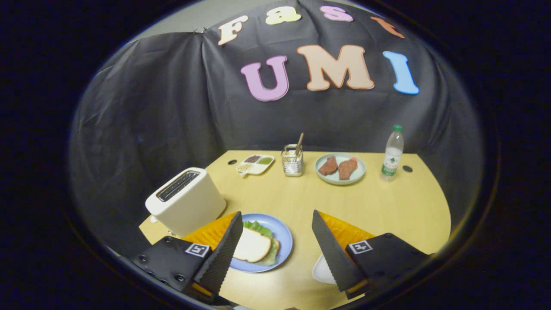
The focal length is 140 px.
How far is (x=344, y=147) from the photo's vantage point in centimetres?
75.8

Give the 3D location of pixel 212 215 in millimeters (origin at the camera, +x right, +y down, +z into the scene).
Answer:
(-207, 194, 373)

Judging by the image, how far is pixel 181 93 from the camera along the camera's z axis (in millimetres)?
706

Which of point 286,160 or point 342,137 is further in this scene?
point 342,137

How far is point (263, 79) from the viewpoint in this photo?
70.1 cm

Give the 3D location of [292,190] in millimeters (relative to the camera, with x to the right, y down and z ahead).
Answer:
(48, 124, 491)

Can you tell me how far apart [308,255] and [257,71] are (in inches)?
38.75

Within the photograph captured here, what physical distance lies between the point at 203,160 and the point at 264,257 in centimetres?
90.4

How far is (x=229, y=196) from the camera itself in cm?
50.2

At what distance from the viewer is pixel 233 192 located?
0.529 meters

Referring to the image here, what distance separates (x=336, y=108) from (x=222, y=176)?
2.321 feet

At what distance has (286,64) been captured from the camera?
599 millimetres

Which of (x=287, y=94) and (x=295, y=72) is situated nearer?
(x=295, y=72)

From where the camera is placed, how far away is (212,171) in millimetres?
728

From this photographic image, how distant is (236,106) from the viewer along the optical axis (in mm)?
875

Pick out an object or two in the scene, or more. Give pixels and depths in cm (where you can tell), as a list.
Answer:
- clear water bottle (392, 152)
- metal holder (292, 161): 54.1 cm
- small divided dish (255, 164): 68.1 cm
- white toaster (186, 200): 29.3 cm
- blue plate (282, 241): 29.5 cm
- leafy greens (258, 227): 33.4 cm

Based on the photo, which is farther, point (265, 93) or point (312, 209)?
point (265, 93)

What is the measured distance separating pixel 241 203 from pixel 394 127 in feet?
1.942
